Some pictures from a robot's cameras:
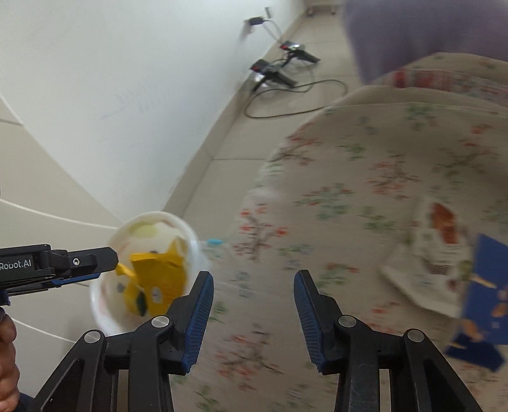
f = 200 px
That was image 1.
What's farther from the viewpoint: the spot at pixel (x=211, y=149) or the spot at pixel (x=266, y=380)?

the spot at pixel (x=211, y=149)

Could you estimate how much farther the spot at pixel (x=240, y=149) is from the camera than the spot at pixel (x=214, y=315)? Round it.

0.62 m

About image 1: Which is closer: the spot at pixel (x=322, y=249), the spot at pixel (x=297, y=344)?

the spot at pixel (x=297, y=344)

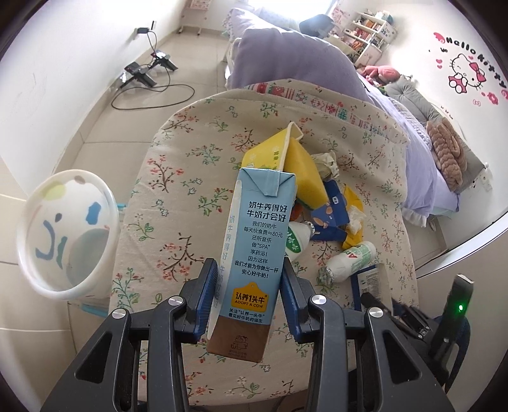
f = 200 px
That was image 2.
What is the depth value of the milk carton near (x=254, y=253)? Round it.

0.10 m

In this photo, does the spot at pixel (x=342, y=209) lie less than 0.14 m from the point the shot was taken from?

nope

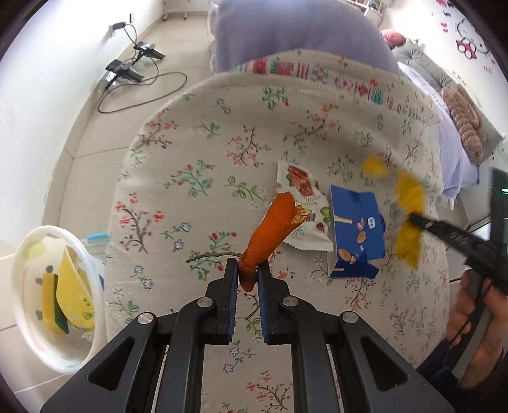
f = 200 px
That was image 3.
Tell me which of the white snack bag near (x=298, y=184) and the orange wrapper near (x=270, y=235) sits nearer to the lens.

the orange wrapper

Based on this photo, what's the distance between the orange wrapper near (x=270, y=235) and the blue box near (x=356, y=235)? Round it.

0.15 m

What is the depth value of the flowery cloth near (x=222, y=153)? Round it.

0.22 m

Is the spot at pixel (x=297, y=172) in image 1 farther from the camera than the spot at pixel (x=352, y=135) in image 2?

nope

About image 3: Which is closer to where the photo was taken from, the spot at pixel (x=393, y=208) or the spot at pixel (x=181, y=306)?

the spot at pixel (x=181, y=306)

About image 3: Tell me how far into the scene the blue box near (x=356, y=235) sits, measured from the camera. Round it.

0.20 m

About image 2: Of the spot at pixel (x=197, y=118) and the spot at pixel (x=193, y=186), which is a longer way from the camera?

the spot at pixel (x=197, y=118)

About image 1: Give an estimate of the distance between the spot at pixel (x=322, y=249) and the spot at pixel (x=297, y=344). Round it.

0.09 m

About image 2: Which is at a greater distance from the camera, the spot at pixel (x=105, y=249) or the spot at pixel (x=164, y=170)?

the spot at pixel (x=164, y=170)

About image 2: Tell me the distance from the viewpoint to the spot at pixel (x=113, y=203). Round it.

0.22 m

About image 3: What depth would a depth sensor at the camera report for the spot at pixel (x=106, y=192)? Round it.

0.50 m

